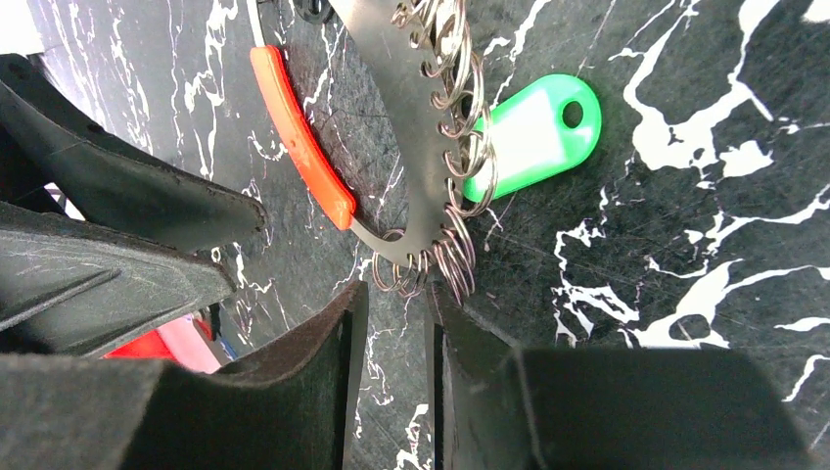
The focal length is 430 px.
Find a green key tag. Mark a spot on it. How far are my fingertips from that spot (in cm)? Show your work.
Where the fingertips would meet: at (393, 289), depth ≈ 14.9 cm
Green key tag: at (543, 147), depth ≈ 10.2 cm
Forward = object depth − fingertip depth = 10.2 − 14.9 = -4.7 cm
Right of the fingertips ≈ 3.9 cm
Down from the fingertips ≈ -4.0 cm
Distance = √(forward² + right² + down²) = √((-4.7)² + 3.9² + (-4.0)²) = 7.3 cm
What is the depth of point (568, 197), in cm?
11.0
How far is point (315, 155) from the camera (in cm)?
17.4
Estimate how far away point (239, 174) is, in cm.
24.2
